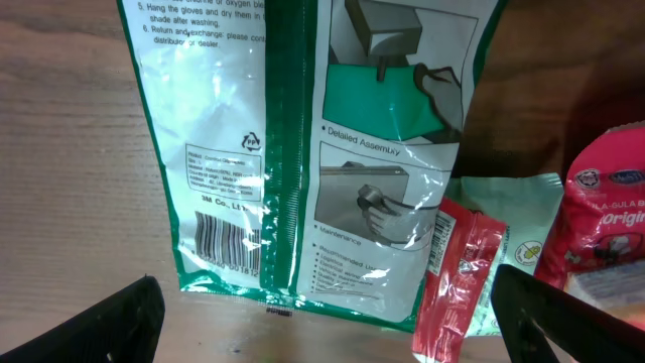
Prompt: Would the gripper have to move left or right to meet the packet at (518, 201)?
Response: right

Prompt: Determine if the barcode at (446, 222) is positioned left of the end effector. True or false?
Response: false

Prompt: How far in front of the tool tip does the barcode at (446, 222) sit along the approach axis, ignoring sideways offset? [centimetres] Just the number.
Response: 4.8

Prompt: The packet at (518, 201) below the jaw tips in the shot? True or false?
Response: false

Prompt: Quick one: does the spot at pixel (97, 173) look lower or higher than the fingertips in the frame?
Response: higher

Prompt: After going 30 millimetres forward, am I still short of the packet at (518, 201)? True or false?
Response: true

